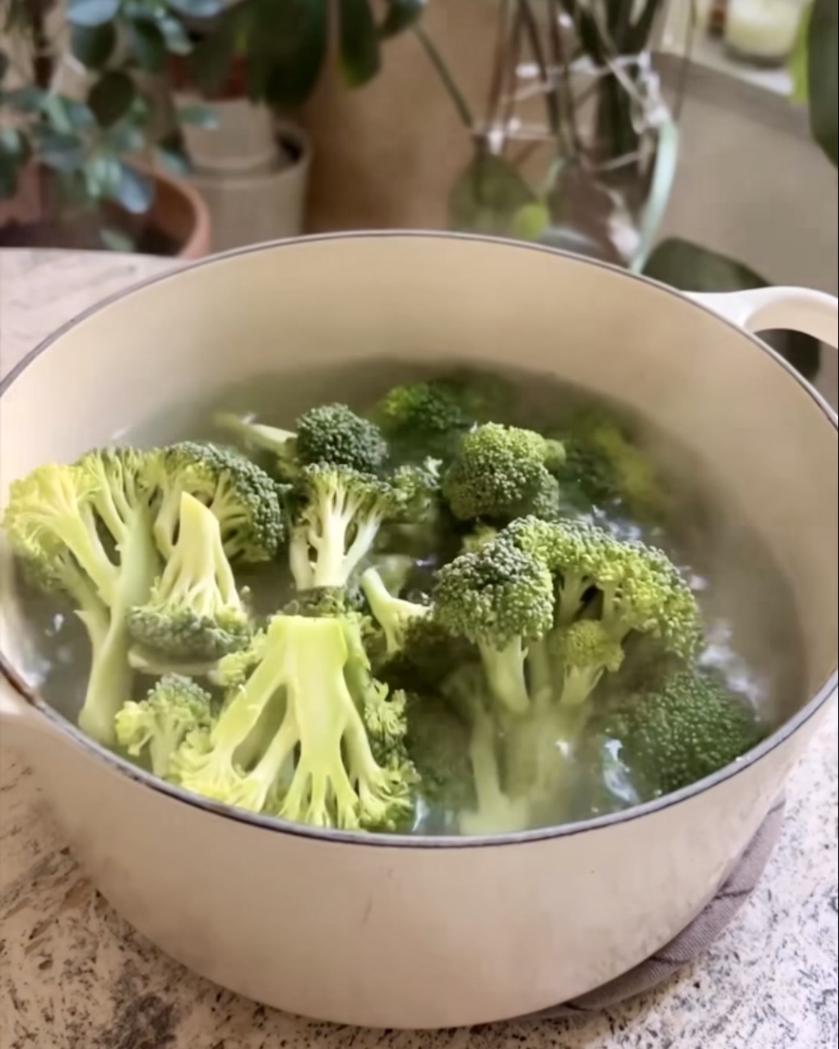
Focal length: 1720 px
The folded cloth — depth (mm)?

approximately 507mm

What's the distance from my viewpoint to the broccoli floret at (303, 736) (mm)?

approximately 461mm

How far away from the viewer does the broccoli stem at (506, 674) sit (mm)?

approximately 494mm

